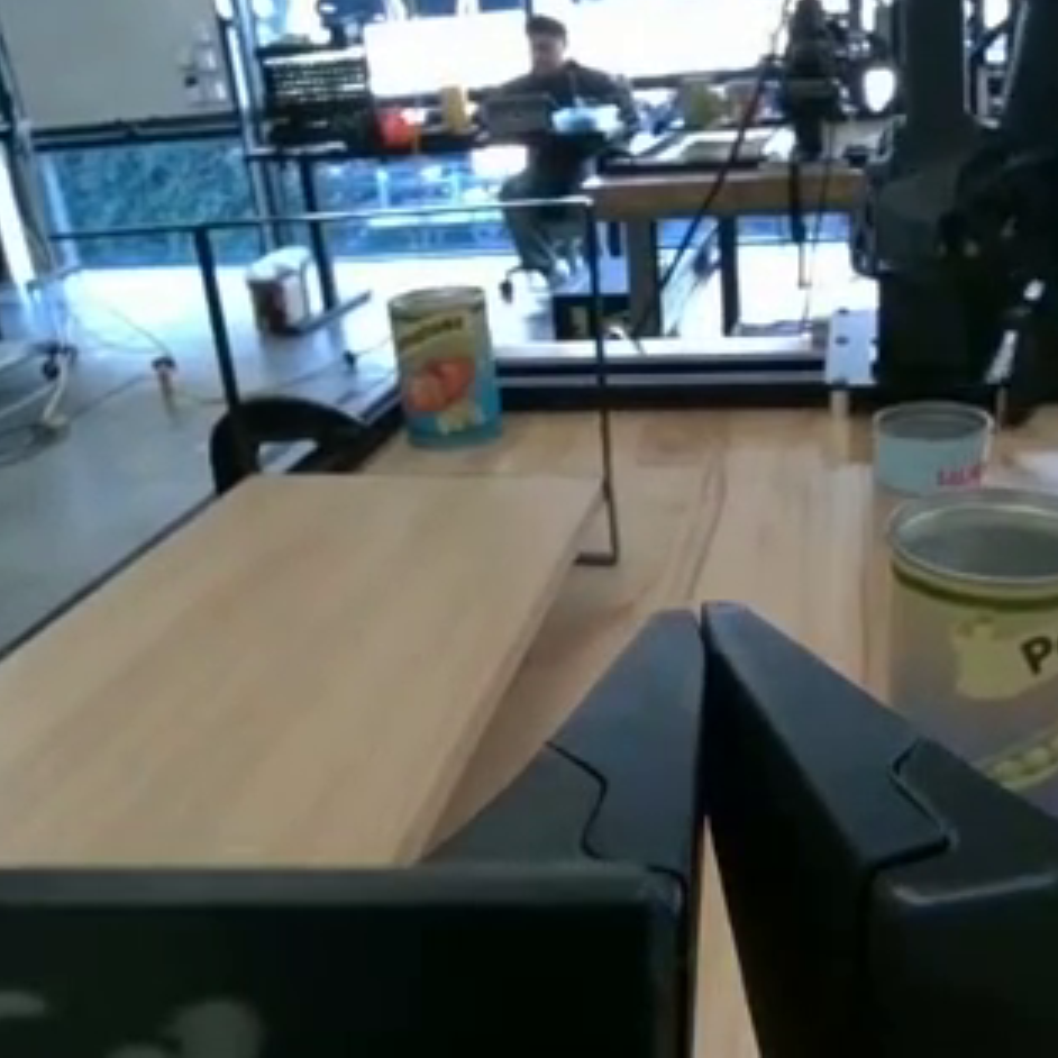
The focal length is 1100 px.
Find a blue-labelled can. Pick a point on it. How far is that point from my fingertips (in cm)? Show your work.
Where the fingertips would meet: at (695, 653), depth ~ 11.0 cm
Blue-labelled can: at (436, 318), depth ~ 69.9 cm
Forward = object depth - fingertip depth = 69.9 - 11.0 = 58.9 cm
Right of the fingertips ~ -11.1 cm
Down from the fingertips ~ -11.1 cm
Distance = sqrt(forward**2 + right**2 + down**2) = sqrt(58.9**2 + (-11.1)**2 + (-11.1)**2) = 61.0 cm
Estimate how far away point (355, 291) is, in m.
4.438
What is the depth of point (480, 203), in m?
3.860
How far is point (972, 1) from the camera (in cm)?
64.8
